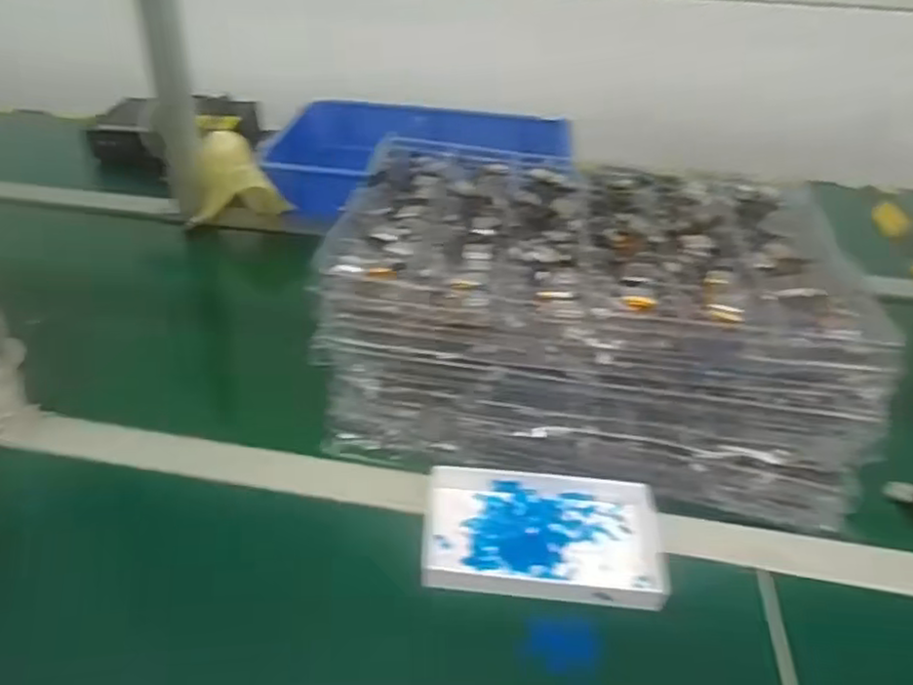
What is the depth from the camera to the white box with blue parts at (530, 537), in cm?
55.3
